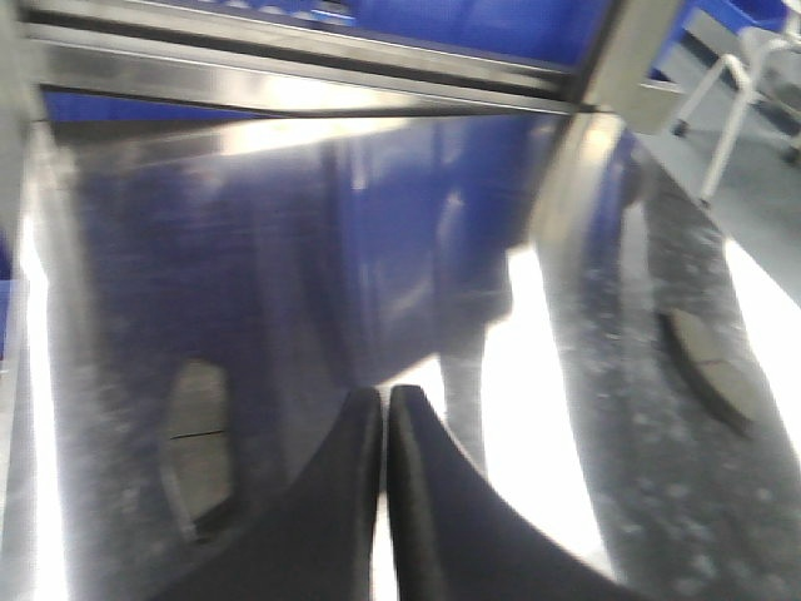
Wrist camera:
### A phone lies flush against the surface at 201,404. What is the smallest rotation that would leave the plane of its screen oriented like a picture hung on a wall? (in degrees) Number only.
86

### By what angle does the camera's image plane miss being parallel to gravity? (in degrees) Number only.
46

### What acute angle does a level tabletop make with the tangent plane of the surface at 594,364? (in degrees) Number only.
0

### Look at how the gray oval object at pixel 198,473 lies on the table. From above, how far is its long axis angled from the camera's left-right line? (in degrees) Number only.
76

